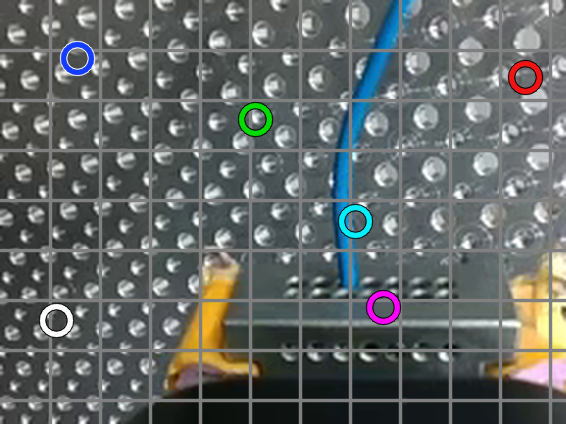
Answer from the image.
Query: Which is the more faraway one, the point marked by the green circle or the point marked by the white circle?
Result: The point marked by the white circle.
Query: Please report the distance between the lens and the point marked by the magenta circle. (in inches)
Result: 4.3 in.
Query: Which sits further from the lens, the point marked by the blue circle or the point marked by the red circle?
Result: The point marked by the blue circle.
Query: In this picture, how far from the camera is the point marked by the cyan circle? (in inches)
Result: 12.4 in.
